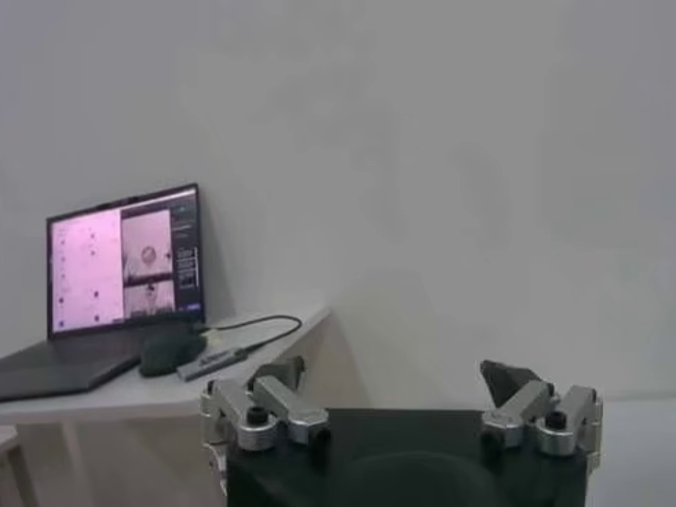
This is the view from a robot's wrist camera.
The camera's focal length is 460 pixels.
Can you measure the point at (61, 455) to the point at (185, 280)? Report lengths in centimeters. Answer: 54.9 centimeters
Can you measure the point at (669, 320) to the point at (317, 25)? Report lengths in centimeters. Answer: 73.3 centimeters
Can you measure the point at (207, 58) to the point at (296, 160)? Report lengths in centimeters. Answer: 27.3 centimeters
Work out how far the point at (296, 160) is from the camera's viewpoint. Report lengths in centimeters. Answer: 82.6 centimeters
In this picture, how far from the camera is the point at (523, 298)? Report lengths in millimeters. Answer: 688 millimeters
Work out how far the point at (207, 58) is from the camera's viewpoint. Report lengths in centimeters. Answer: 88.6 centimeters
